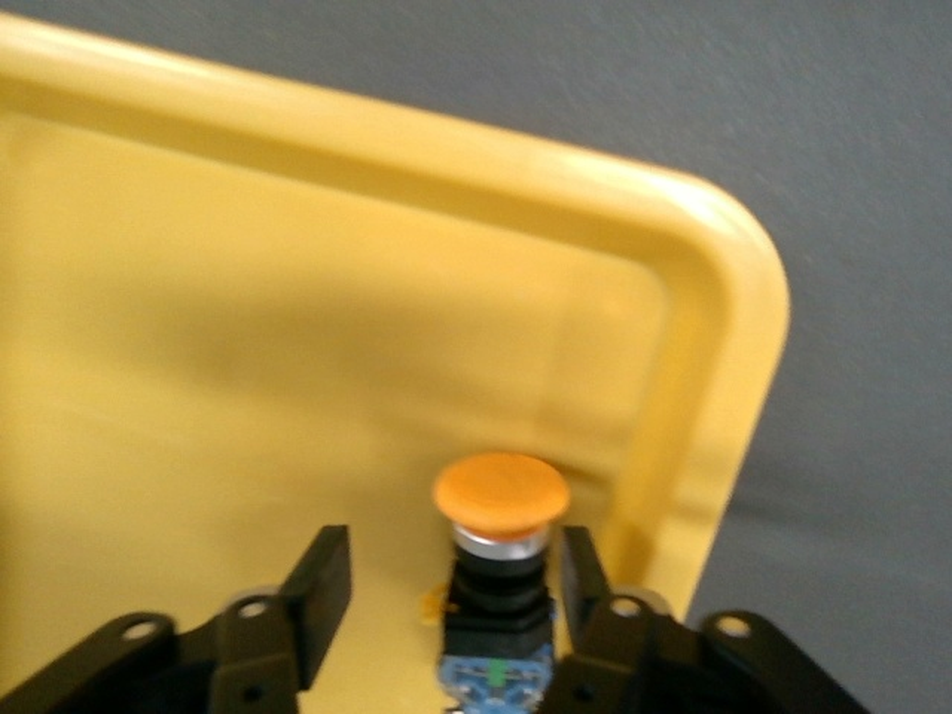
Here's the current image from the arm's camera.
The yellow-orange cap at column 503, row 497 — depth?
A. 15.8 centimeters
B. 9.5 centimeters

A. 15.8 centimeters

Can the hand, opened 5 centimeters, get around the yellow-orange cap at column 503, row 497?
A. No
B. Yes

B. Yes

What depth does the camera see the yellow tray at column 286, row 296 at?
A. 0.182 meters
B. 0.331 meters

A. 0.182 meters

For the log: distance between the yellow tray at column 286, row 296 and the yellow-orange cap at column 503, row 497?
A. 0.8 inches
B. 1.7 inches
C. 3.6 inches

C. 3.6 inches

